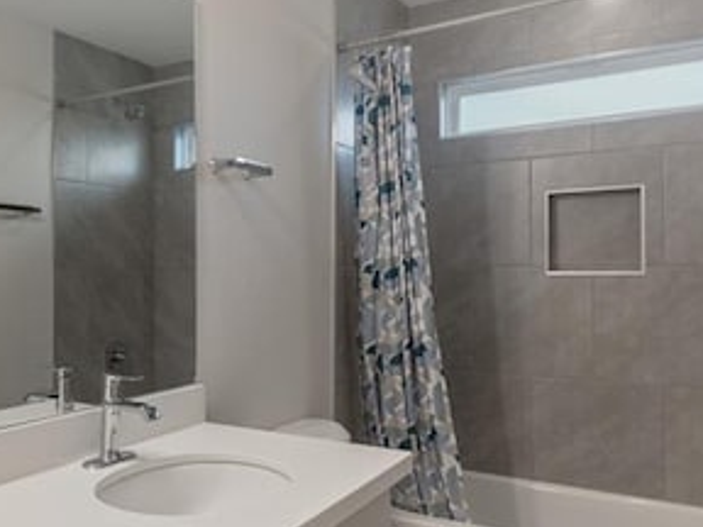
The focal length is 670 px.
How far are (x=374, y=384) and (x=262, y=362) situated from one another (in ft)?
2.07

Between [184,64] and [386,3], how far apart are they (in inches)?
61.6

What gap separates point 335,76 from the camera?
256cm

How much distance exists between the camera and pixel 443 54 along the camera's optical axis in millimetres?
3140

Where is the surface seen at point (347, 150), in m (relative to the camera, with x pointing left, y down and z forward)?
(0.04, -0.43, 2.66)

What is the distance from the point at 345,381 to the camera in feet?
8.68

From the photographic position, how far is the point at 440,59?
3.14 meters

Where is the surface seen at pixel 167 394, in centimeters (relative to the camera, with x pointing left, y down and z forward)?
(45, 32, 159)

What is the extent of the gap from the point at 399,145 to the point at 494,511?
1544mm

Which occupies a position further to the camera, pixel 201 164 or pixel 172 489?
pixel 201 164

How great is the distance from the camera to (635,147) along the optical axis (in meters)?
2.87

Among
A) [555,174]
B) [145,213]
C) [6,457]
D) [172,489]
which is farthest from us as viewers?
[555,174]

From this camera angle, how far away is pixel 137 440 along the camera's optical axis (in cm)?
144

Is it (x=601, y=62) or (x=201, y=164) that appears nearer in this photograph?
(x=201, y=164)

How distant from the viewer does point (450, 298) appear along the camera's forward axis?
123 inches

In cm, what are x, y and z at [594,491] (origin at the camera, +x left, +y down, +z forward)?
(-87, 87, 287)

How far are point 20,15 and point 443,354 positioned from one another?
7.61 ft

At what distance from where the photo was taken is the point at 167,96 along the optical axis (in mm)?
1655

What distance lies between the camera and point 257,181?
6.71 ft

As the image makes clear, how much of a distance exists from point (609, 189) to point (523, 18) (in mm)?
777

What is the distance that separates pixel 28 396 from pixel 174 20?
3.29ft

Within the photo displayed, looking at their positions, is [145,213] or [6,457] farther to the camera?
[145,213]

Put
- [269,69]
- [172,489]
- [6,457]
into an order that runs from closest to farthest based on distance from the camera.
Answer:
[6,457]
[172,489]
[269,69]
